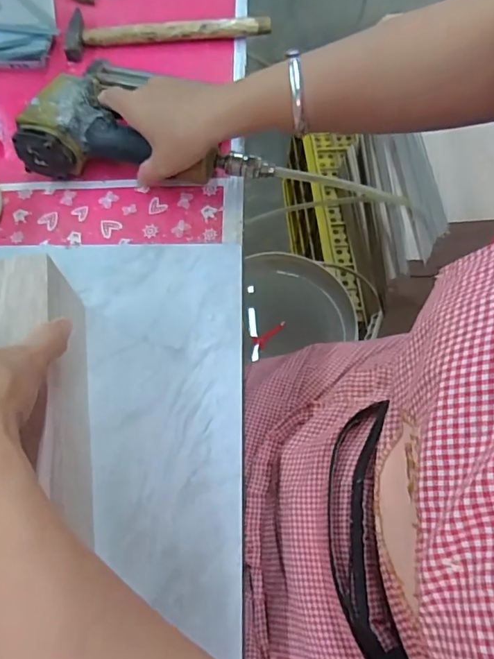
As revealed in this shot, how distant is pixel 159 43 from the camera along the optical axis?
0.572 meters

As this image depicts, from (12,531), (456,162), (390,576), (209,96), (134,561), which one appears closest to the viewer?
(12,531)

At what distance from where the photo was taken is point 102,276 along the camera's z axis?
17.34 inches

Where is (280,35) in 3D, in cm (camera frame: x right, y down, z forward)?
(10.4, -95.3, 154.2)

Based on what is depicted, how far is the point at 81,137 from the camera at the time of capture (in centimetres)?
46.0

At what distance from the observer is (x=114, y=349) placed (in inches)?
16.10

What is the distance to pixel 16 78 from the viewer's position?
563mm

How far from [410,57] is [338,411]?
27.0 cm

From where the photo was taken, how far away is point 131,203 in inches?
19.10

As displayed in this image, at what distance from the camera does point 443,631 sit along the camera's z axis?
7.14 inches

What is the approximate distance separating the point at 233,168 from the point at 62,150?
169 millimetres

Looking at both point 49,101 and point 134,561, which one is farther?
point 49,101

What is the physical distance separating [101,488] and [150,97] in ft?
1.087

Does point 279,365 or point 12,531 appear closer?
point 12,531

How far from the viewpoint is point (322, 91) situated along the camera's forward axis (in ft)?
1.213

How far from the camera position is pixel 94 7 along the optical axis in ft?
2.016

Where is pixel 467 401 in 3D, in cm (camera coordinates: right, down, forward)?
(9.0, 3.0, 19.9)

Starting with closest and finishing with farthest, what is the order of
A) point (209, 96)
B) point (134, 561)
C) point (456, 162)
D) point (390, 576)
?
point (390, 576) < point (134, 561) < point (209, 96) < point (456, 162)

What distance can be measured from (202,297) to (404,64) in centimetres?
23.6

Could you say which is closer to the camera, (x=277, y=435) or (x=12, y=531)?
(x=12, y=531)

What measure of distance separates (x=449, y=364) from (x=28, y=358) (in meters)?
0.221

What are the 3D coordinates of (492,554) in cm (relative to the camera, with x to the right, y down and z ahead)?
(8.5, 7.8, 16.7)

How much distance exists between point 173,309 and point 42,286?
0.127 m
